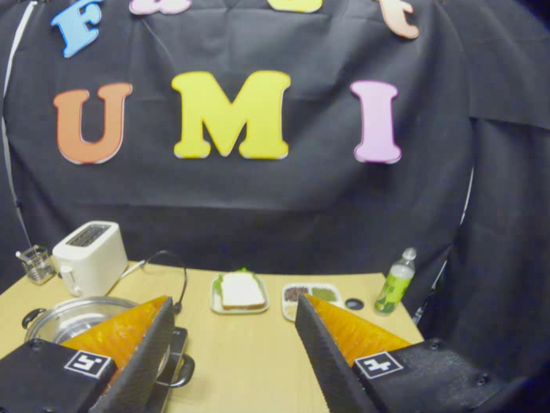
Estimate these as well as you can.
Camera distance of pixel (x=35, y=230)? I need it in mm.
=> Maybe 697 mm.
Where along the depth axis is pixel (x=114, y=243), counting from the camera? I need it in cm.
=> I'd say 60.0 cm.
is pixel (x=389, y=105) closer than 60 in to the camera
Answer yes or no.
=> yes
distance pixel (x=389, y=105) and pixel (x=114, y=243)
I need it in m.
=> ~0.989 m
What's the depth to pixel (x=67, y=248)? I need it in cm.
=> I'd estimate 45.5 cm.
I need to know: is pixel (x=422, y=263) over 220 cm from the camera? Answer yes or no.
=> no
